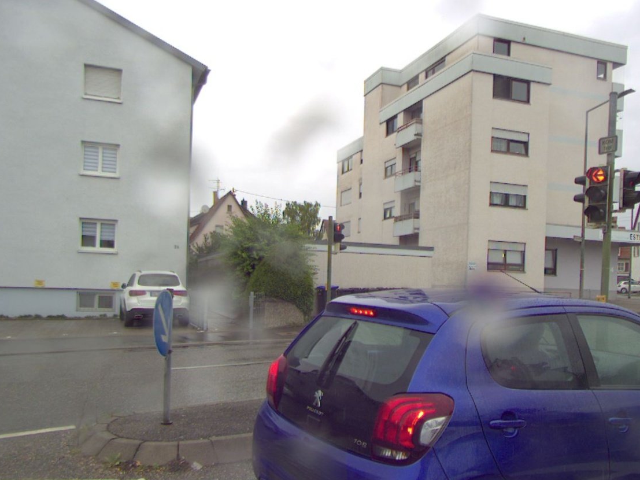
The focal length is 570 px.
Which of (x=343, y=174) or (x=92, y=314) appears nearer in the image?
(x=92, y=314)

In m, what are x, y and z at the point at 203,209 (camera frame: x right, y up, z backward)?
(-14.52, 3.63, -71.22)

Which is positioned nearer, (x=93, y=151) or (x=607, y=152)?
(x=607, y=152)

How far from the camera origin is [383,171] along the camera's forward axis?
130ft

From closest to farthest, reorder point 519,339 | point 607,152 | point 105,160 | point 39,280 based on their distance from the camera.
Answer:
point 519,339, point 607,152, point 39,280, point 105,160

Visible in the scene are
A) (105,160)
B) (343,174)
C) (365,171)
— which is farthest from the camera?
(343,174)

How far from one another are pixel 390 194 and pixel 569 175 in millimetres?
10924

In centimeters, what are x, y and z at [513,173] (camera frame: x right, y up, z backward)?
(1051, 344, -3137)

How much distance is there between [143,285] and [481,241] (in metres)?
19.7

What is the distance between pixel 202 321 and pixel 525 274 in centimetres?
2130

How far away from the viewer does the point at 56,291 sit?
19767 millimetres

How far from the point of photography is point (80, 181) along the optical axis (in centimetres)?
2020

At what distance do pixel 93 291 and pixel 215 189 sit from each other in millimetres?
50103

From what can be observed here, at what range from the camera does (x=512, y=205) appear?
3130cm

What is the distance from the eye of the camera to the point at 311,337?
337 centimetres

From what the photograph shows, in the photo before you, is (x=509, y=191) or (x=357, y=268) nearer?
(x=357, y=268)

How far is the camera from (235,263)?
18.5 metres

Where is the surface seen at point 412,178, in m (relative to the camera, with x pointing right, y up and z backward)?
(5.60, 3.56, -34.95)

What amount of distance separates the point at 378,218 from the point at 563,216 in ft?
38.5

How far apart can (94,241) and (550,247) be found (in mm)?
26062

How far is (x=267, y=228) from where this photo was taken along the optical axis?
62.0 feet

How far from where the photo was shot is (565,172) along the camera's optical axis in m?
34.9

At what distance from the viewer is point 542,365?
309 centimetres
